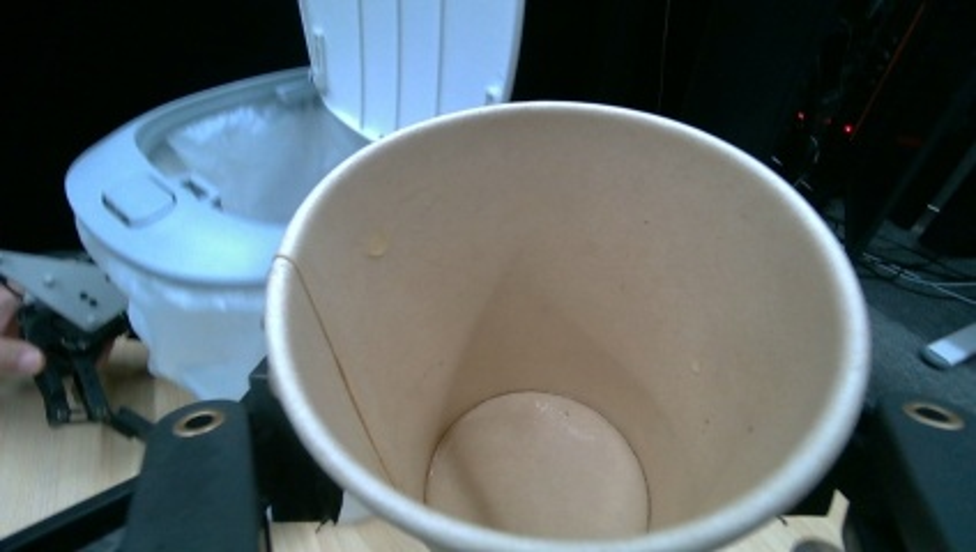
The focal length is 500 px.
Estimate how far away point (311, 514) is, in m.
0.074
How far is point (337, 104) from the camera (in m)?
0.335
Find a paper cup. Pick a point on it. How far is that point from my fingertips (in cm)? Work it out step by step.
Where the fingertips would meet: at (525, 314), depth ~ 11.2 cm
Paper cup: at (553, 334), depth ~ 15.1 cm
Forward = object depth - fingertip depth = 15.1 - 11.2 = 3.9 cm
Right of the fingertips ~ 1.1 cm
Down from the fingertips ~ 0.9 cm
Straight-line distance = sqrt(forward**2 + right**2 + down**2) = sqrt(3.9**2 + 1.1**2 + 0.9**2) = 4.2 cm
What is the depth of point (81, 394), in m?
0.372
